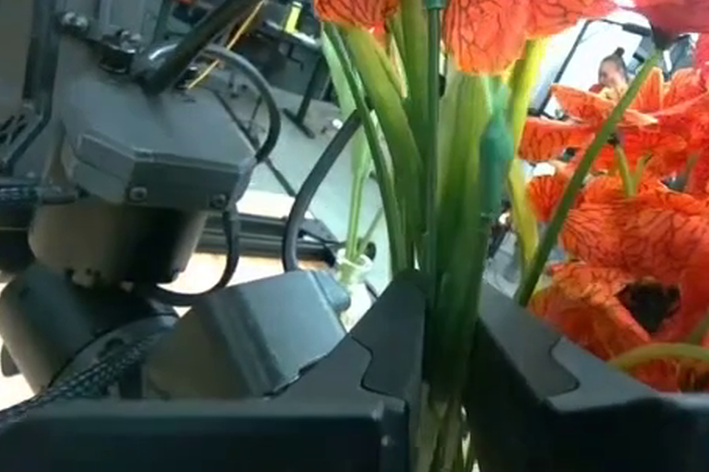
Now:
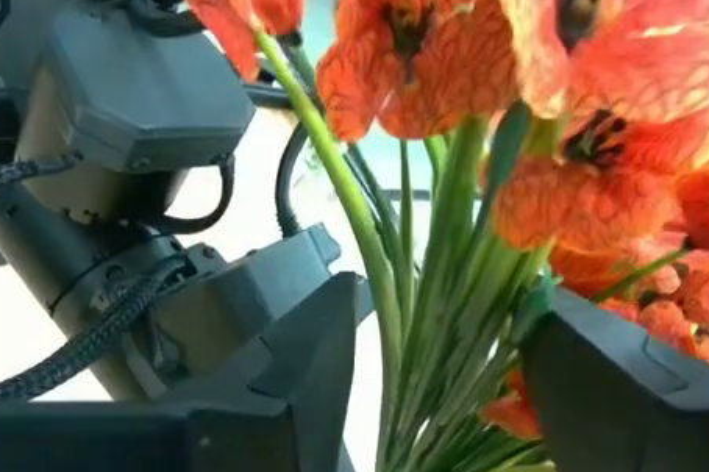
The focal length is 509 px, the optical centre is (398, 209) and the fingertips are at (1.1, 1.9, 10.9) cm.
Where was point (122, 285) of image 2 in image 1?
[119, 349]
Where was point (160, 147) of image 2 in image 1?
[157, 176]
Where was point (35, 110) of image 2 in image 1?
[47, 160]
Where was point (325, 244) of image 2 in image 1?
[330, 286]
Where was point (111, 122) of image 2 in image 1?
[110, 147]
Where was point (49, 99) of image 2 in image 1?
[58, 145]
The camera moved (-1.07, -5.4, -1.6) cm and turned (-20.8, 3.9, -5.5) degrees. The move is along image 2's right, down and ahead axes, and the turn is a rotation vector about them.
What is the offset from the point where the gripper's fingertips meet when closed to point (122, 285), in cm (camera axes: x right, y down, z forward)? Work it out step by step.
In image 1: (119, 349)
Lens distortion: small
Corrected for the turn = (119, 349) rotated by (20.8, -3.9, 5.5) degrees = (76, 133)
Disparity in y = 133 - 285 = -152 px
Pixels from centre = 133 - 209 = -76 px
Depth = (focal length * move down - pixels from centre * move ahead) / disparity = (509 * (-5.4) - (-76) * (-1.6)) / (-152) = (-2748.6 - 121.6) / (-152) = -2870.2 / (-152) = 18.9 cm
Right of the camera: about -10.4 cm
Down from the camera: about 2.8 cm
Offset = (right, down, depth) - fingertips = (-10.4, 2.8, 18.9) - (1.1, 1.9, 10.9) = (-11.5, 0.9, 8.0) cm
If I closed now, would that point be between the fingertips? no
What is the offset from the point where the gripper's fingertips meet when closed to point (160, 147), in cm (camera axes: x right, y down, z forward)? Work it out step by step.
In image 1: (157, 176)
Lens distortion: small
Corrected for the turn = (157, 176) rotated by (20.8, -3.9, 5.5) degrees = (98, -58)
Disparity in y = -58 - 147 = -205 px
Pixels from centre = -58 - 209 = -267 px
Depth = (focal length * move down - pixels from centre * move ahead) / disparity = (509 * (-5.4) - (-267) * (-1.6)) / (-205) = (-2748.6 - 427.2) / (-205) = -3175.8 / (-205) = 15.5 cm
Right of the camera = (x - centre x) * depth / focal length = (160 - 398) * 15.5 / 509 = -7.2 cm
Down from the camera = (y - centre y) * depth / focal length = (147 - 209) * 15.5 / 509 = -1.9 cm
Offset = (right, down, depth) - fingertips = (-7.2, -1.9, 15.5) - (1.1, 1.9, 10.9) = (-8.3, -3.8, 4.6) cm
If I closed now, would that point be between the fingertips? no
